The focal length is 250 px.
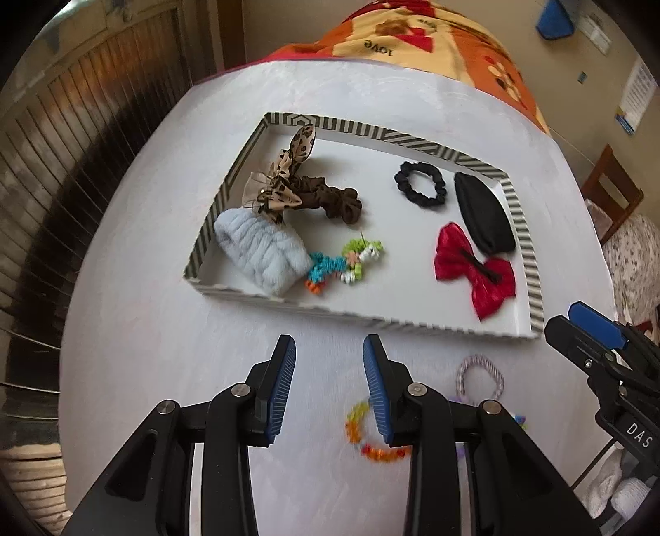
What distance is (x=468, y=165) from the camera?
10.83 inches

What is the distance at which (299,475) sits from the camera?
0.153m

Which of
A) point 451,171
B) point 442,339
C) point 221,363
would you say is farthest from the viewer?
point 451,171

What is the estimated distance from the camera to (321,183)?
229 mm

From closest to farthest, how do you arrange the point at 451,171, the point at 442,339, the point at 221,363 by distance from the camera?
the point at 221,363 → the point at 442,339 → the point at 451,171

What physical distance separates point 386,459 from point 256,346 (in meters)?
0.141

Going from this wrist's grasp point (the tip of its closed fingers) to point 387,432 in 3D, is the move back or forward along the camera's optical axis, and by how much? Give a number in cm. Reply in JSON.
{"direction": "back", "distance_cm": 6.4}

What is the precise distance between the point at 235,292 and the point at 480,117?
44.2 centimetres

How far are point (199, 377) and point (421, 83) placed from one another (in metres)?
0.480

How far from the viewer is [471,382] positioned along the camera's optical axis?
193 mm

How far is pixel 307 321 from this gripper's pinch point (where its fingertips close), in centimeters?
7.3

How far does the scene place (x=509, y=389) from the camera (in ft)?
0.627

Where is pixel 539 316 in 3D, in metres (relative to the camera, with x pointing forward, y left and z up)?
(0.188, -0.210, -0.040)

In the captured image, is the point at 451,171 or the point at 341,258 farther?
the point at 451,171

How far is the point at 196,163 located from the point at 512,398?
44.3 cm

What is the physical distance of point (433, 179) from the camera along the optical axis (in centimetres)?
26.2

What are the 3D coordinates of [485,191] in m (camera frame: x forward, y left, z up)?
(0.238, -0.177, 0.097)

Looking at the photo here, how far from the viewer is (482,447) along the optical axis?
5.2 centimetres

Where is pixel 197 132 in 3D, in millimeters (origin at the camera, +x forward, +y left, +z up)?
(279, 186, 203)

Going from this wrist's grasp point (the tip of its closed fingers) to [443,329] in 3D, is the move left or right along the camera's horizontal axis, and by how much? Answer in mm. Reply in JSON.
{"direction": "right", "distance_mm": 85}

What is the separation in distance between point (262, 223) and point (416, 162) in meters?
0.220

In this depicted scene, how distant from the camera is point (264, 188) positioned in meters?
0.175

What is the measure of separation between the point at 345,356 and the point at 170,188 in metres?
0.263

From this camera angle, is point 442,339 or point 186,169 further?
point 186,169

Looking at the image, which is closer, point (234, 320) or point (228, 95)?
point (234, 320)

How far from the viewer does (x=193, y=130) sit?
0.280 m

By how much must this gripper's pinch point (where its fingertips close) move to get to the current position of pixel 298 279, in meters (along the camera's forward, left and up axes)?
(0.067, 0.025, 0.033)
